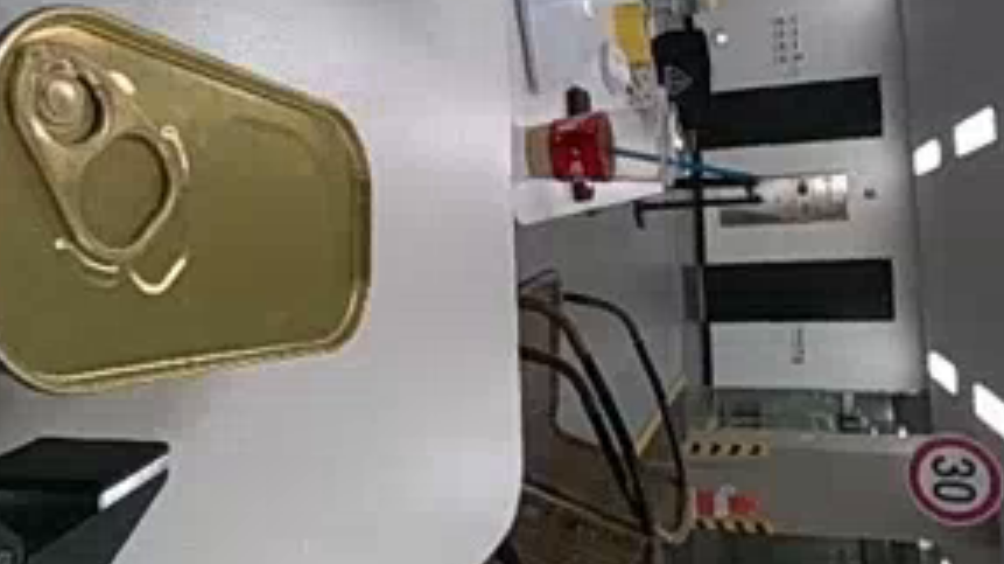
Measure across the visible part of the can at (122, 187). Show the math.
Real size: about 5.7 cm
Opposite edges: (122, 19), (122, 383)
Size in the image = 383 - 19 = 364 px
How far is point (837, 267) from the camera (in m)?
8.32
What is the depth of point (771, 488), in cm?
678.3
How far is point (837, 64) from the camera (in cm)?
804.4
